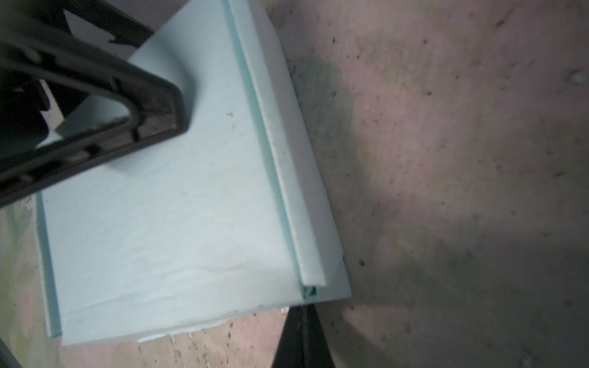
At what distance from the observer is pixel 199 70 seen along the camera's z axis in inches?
3.00

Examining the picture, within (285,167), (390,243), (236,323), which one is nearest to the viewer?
(285,167)

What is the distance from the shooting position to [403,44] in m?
0.086

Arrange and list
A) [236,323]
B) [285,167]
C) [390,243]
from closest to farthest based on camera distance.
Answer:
[285,167], [390,243], [236,323]

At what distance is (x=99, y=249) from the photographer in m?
0.097

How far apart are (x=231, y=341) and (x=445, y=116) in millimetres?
147

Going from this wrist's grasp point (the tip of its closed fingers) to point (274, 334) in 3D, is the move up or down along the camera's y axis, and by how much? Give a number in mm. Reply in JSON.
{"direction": "down", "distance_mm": 18}

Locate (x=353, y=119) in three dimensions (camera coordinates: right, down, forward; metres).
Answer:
(0.024, -0.031, 0.093)

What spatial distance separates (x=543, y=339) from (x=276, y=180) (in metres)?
0.103

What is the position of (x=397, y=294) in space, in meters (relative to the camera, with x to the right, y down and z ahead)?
(0.040, 0.039, 0.086)

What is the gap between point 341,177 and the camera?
9.5cm

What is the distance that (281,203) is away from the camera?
0.063 meters

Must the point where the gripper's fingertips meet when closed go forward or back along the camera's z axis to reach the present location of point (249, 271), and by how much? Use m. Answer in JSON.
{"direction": "back", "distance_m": 0.029}

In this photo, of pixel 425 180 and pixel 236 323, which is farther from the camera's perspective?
pixel 236 323

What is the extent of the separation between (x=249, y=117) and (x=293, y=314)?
7.2 cm

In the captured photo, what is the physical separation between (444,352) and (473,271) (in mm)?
32

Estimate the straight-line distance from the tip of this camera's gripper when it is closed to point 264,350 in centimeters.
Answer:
3.5

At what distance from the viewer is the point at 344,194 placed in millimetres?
94

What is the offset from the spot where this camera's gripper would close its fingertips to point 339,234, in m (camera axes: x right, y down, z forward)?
(0.019, -0.033, 0.000)

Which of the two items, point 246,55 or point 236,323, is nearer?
point 246,55

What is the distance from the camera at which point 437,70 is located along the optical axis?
0.082 metres

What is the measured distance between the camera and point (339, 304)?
0.309ft

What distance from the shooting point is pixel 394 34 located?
88mm

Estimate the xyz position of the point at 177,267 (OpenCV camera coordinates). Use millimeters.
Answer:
(-46, 26, 78)

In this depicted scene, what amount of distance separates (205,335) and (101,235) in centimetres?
7.6

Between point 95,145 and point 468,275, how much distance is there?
0.141 m

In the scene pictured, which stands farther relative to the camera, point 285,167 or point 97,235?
point 97,235
